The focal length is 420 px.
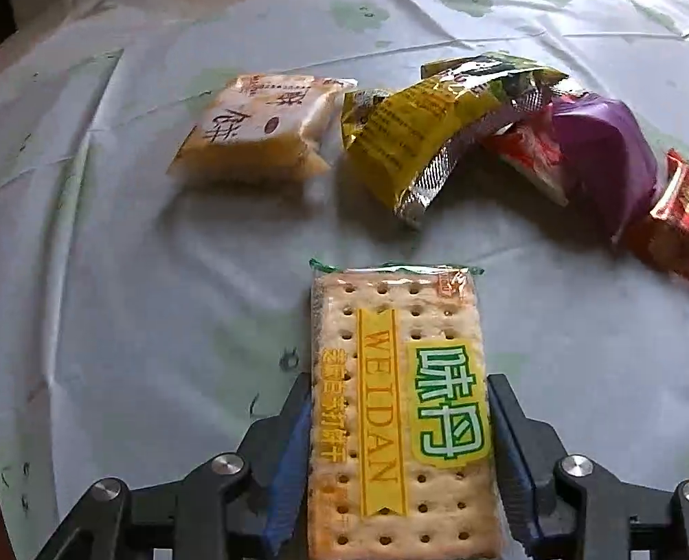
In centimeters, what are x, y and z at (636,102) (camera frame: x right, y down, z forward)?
(18.5, -11.6, 20.8)

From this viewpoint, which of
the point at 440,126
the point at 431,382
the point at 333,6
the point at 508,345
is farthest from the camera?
the point at 333,6

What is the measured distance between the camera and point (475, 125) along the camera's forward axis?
0.164 m

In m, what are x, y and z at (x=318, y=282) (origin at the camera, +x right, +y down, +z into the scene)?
(-0.008, 0.001, 0.134)

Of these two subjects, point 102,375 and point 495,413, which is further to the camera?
point 102,375

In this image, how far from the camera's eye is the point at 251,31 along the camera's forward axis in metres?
0.284

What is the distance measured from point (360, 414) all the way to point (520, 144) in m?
0.133

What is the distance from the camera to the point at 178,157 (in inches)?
6.87

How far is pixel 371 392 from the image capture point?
0.350ft

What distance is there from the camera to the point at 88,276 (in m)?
0.167

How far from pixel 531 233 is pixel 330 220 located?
82 millimetres

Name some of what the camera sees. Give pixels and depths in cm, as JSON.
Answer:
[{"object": "yellow packet", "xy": [431, 122], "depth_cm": 16.0}, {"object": "orange pastry packet", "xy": [260, 126], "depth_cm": 17.3}, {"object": "red packet", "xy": [679, 211], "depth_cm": 13.7}, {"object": "cracker packet", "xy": [400, 411], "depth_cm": 10.3}, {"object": "purple packet", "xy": [603, 157], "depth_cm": 14.0}]

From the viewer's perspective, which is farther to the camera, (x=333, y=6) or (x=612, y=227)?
(x=333, y=6)

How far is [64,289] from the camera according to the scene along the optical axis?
0.165 meters

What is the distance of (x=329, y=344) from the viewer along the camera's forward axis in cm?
11.8

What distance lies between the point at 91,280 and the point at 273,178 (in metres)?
0.094

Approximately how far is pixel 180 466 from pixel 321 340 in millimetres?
64

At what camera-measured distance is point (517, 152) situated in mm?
164
